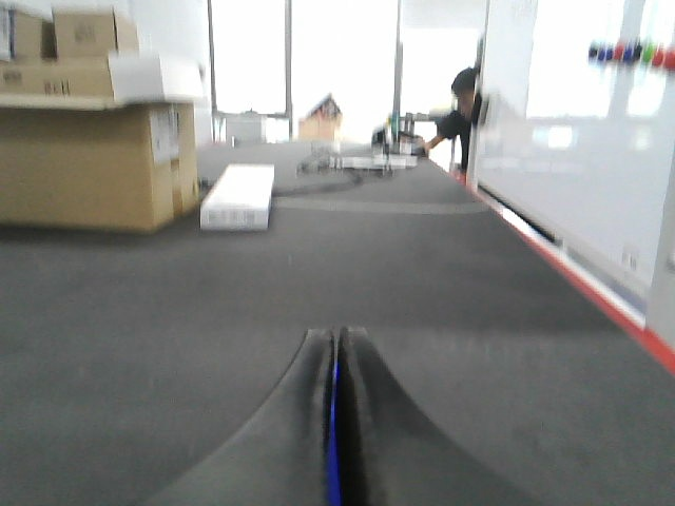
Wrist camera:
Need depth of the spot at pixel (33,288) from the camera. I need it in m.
Roughly 0.741 meters from the viewpoint.
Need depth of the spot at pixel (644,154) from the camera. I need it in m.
Roughly 0.713 meters from the viewpoint.
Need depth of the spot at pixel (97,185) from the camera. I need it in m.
Roughly 1.027 meters from the viewpoint.
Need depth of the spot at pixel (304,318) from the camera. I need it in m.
Roughly 0.665 meters from the viewpoint.
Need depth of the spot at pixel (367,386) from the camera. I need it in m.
Roughly 0.098 meters from the viewpoint.
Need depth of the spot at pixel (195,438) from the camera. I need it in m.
Roughly 0.431 meters from the viewpoint.
